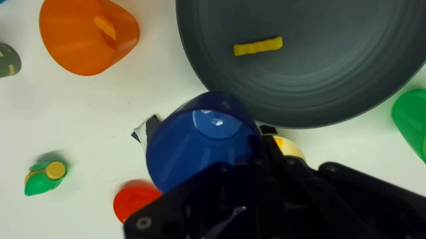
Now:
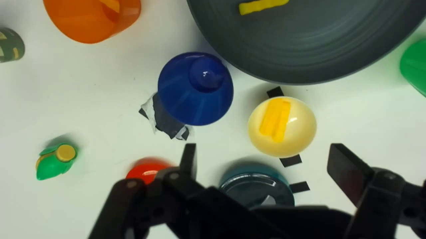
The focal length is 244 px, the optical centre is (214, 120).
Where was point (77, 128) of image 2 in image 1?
[68, 146]
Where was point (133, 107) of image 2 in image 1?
[126, 130]
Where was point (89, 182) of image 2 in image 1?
[77, 198]
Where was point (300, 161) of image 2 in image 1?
hidden
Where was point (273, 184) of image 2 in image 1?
hidden
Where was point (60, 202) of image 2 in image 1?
[47, 215]
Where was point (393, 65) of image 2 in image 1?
[383, 113]
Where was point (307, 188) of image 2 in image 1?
hidden
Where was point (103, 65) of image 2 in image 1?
[97, 89]
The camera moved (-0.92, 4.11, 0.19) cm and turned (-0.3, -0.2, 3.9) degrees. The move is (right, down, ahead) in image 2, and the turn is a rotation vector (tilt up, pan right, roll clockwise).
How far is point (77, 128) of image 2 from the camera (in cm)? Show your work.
Match in image 1: (68, 146)
Lens distortion: small
Without the rotation = (68, 146) rotated by (0.3, 0.2, -3.9) degrees = (71, 154)
Shift in y = 154 - 128 = 26 px
Pixels from centre = 154 - 120 = 34 px
Depth = (focal length * move down - pixels from centre * move ahead) / shift = (244 * 4.11 - 34 * 0.19) / 26 = (1002.84 - 6.46) / 26 = 996.38 / 26 = 38.3 cm
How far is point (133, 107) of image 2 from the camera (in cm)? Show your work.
Match in image 1: (126, 130)
Lens distortion: small
Without the rotation = (126, 130) rotated by (0.3, 0.2, -3.9) degrees = (128, 135)
Shift in y = 135 - 107 = 28 px
Pixels from centre = 135 - 120 = 15 px
Depth = (focal length * move down - pixels from centre * move ahead) / shift = (244 * 4.11 - 15 * 0.19) / 28 = (1002.84 - 2.85) / 28 = 999.99 / 28 = 35.7 cm
